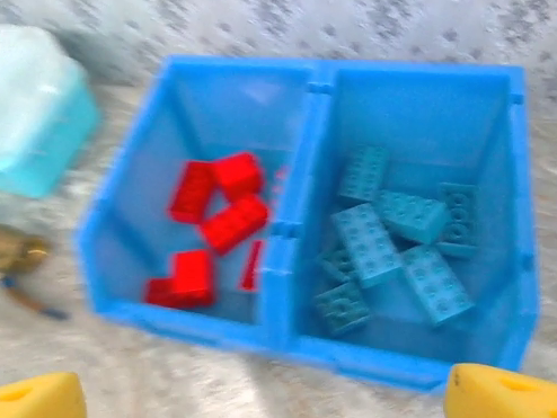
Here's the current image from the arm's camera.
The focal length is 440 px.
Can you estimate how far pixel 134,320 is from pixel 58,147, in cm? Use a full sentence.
Measured in 3D, the distance from pixel 58,147 to pixel 134,320 is 24.5 cm.
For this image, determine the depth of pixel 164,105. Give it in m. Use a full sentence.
From where the picture was taken, pixel 164,105 is about 0.400 m away.
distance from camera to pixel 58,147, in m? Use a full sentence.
Along the camera's viewing axis, pixel 58,147 is 0.476 m out.
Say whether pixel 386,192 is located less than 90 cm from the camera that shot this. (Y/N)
Y.
